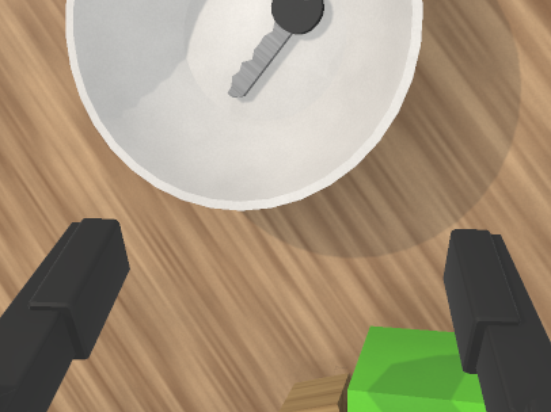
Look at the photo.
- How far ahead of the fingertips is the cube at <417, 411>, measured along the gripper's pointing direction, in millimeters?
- 8 millimeters
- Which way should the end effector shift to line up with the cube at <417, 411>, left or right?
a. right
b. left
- a.
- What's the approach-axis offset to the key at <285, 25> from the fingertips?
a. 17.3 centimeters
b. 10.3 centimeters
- b.
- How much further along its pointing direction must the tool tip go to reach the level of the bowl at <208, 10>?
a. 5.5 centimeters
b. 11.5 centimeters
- b.
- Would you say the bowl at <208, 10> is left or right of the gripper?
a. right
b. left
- b.
